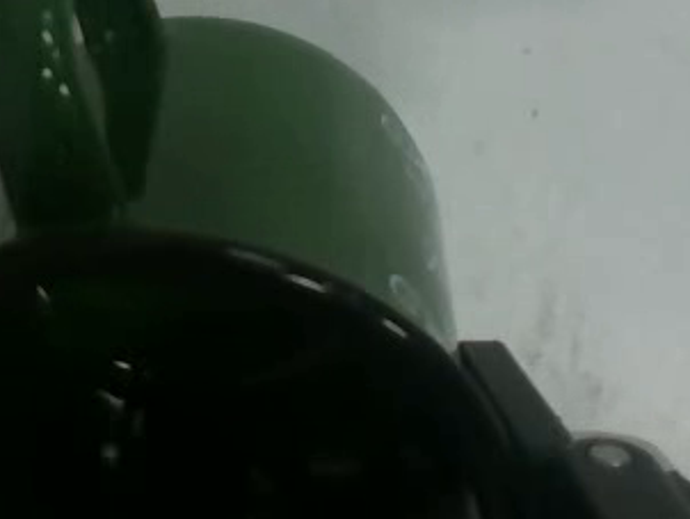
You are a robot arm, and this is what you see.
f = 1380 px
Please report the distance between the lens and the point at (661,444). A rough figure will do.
29 cm, roughly.
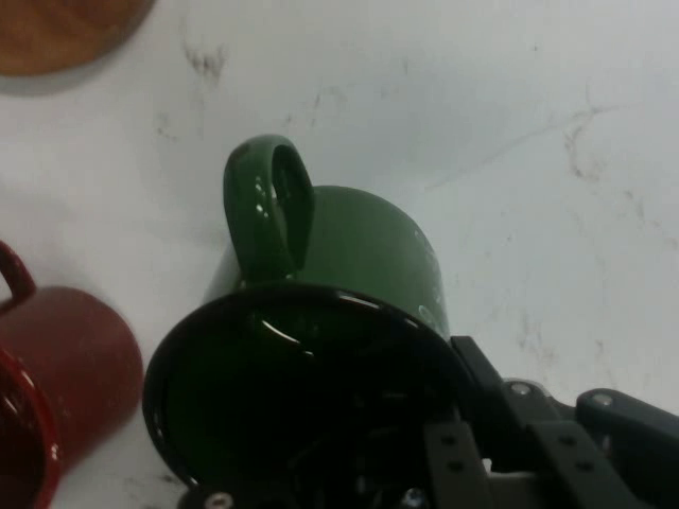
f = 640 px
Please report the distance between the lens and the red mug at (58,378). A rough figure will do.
28 cm, roughly.
